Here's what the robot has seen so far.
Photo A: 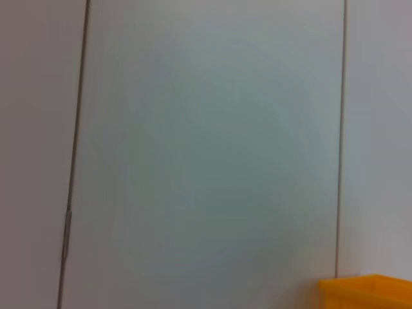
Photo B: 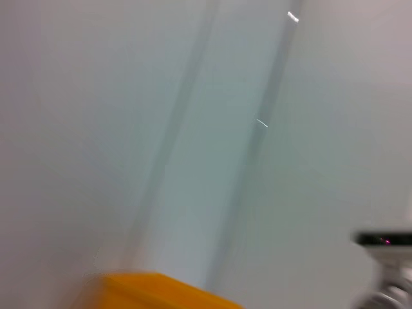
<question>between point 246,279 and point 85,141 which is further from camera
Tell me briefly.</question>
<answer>Ranking point 246,279 and point 85,141 by depth, the farther comes out as point 246,279.</answer>
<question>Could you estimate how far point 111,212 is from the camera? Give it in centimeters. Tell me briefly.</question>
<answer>From where the picture was taken, point 111,212 is about 62.3 cm away.</answer>
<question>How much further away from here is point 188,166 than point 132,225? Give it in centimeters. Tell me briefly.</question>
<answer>With point 132,225 set to zero depth, point 188,166 sits at 11.4 cm.</answer>
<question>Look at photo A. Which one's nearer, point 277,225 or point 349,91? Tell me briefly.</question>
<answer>In the comparison between point 277,225 and point 349,91, the closer to the camera is point 277,225.</answer>
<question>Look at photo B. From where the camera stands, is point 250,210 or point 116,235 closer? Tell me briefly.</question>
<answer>Between point 116,235 and point 250,210, the nearer to the camera turns out to be point 116,235.</answer>
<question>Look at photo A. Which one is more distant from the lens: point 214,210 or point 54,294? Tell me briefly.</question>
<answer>Seen from the camera, of point 214,210 and point 54,294 the further one is point 214,210.</answer>
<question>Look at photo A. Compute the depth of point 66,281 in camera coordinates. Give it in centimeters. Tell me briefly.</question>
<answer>From where the picture was taken, point 66,281 is about 37.8 cm away.</answer>
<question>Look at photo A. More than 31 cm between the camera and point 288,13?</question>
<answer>yes</answer>
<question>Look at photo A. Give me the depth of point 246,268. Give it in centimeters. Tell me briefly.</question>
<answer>Point 246,268 is at a depth of 50.6 cm.</answer>
